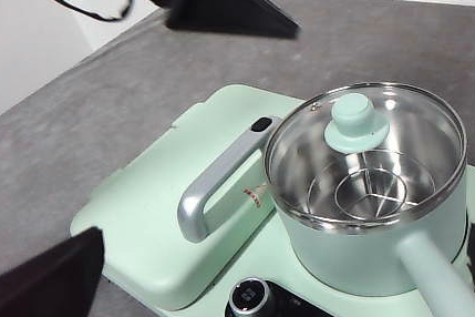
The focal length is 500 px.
How far does the hand need to go straight ahead to be even with the steamer at pixel [378, 223]?
7.2 inches.
What left-right shift would put the TCP in line with the steamer at pixel [378, 223]?
2.4 inches to the right.
